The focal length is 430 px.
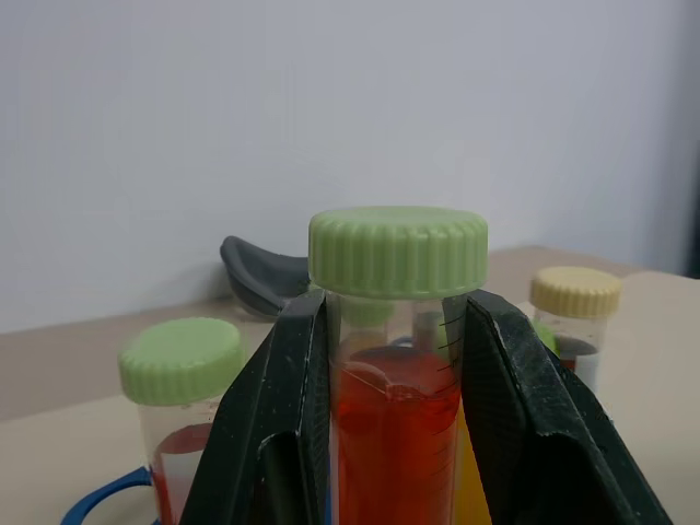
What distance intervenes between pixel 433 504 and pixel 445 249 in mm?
58

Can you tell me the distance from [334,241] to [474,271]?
0.03m

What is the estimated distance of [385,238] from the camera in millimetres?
73

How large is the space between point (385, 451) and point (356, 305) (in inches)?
1.24

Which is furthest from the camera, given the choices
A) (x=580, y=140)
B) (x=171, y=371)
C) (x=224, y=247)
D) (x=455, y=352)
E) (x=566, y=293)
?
(x=580, y=140)

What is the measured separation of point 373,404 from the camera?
0.09 metres

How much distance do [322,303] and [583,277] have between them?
0.423 ft

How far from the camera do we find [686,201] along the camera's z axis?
967 millimetres

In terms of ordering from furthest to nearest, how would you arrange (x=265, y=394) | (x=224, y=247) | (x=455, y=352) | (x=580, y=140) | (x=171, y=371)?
(x=580, y=140), (x=224, y=247), (x=171, y=371), (x=455, y=352), (x=265, y=394)

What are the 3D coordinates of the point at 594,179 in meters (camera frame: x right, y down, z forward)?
(0.477, -0.162, 0.833)

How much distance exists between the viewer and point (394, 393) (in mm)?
84

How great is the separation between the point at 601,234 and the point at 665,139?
0.25 meters

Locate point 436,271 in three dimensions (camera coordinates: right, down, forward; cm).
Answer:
(1.5, 0.1, 7.4)

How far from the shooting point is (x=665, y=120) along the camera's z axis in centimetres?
87.7

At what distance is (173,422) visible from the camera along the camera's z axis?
0.424 feet

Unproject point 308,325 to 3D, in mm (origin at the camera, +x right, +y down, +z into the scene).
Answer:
(-8, 12, 81)

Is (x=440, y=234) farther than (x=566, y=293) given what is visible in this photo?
No

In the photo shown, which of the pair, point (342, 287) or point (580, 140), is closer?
point (342, 287)

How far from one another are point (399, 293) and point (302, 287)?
17.78 inches

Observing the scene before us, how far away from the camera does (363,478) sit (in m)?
0.09

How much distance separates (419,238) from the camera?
73mm

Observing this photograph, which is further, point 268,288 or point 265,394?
point 268,288

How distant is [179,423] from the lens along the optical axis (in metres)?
0.13
